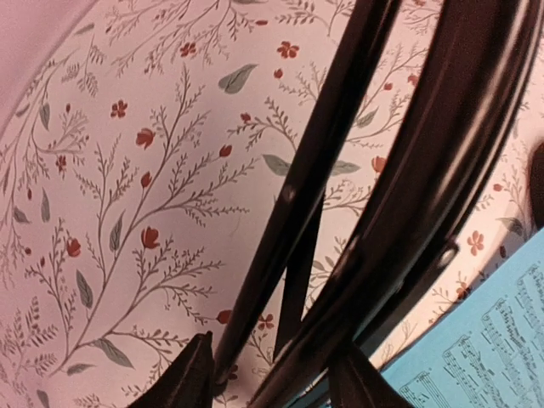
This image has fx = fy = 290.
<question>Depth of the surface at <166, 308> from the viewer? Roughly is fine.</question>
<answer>7in</answer>
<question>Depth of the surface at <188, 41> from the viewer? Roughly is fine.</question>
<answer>8in</answer>
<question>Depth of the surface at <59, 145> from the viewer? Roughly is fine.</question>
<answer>8in</answer>
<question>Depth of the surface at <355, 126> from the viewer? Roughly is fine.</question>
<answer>7in</answer>
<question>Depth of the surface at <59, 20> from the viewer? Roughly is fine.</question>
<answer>9in</answer>
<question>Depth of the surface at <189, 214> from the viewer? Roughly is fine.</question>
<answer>7in</answer>
